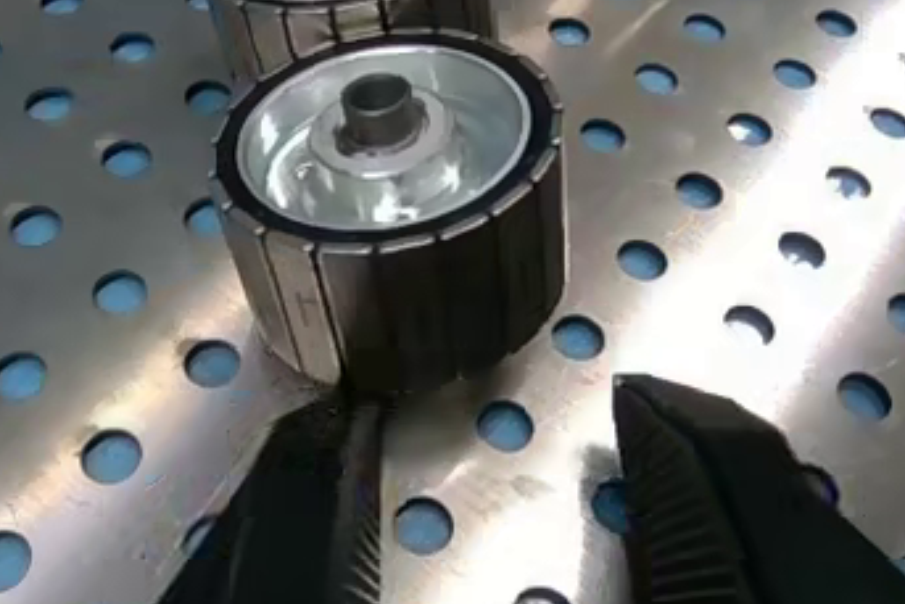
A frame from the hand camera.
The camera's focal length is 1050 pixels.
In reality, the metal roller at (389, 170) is 1.4 inches wide.
